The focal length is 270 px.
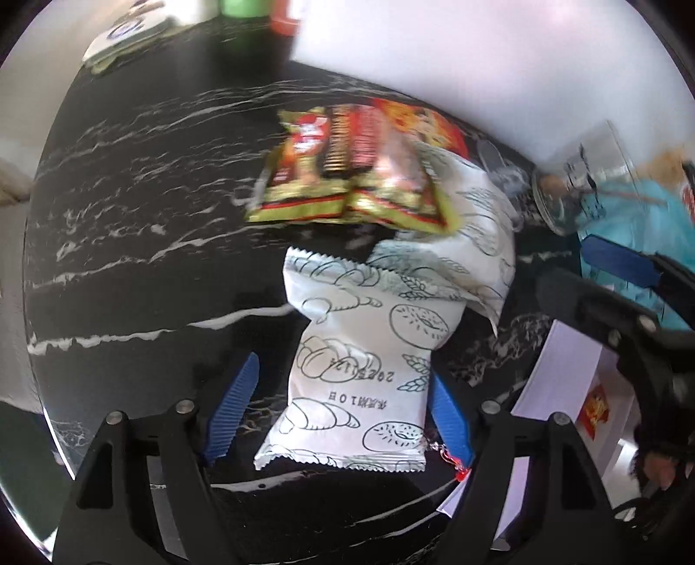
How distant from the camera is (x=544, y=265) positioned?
17.7cm

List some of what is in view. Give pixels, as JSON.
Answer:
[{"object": "red-and-gold snack packet", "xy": [343, 173]}]

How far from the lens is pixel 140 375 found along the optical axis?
0.335ft

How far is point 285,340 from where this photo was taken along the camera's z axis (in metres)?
0.124

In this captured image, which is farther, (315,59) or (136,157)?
(315,59)

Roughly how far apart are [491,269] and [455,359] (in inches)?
2.29

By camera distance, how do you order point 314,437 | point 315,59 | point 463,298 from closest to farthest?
point 314,437
point 463,298
point 315,59

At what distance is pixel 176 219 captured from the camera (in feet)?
0.390

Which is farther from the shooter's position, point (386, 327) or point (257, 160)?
point (257, 160)

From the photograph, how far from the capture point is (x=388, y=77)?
16.6 cm

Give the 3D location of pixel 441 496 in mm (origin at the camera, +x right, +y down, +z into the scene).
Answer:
(68, 144, 129)

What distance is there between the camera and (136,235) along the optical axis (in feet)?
0.367

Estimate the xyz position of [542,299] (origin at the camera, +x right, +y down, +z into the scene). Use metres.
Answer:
(0.162, 0.012, 0.171)

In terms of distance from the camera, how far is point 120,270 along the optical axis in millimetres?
107

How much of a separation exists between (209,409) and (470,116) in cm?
26.9

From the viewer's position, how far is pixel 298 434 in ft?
0.295

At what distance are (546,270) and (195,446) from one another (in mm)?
252

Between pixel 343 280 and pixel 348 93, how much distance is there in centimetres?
14.6
